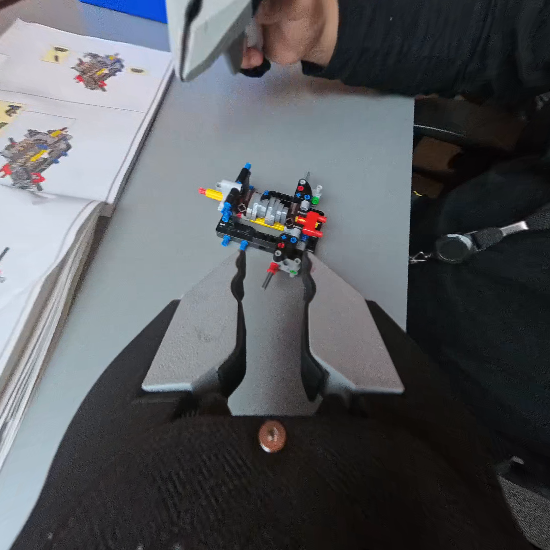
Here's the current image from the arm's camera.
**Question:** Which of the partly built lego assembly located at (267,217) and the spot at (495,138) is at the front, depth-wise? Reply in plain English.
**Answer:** The partly built lego assembly located at (267,217) is nearer.

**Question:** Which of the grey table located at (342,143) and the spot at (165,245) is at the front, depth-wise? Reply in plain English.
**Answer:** The spot at (165,245) is nearer.

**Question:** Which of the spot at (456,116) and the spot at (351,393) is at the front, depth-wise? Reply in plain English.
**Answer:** The spot at (351,393) is nearer.

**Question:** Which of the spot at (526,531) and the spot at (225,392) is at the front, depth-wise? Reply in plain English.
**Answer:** The spot at (225,392) is nearer.

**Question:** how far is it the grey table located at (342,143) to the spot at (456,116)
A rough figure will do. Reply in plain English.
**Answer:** It's about 24 centimeters.

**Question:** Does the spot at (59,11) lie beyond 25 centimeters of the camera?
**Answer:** Yes.

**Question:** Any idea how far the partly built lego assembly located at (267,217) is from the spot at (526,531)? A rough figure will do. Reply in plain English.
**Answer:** About 124 centimeters apart.

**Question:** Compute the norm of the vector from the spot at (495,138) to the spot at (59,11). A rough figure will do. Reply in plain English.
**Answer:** Best guess: 66 centimeters.

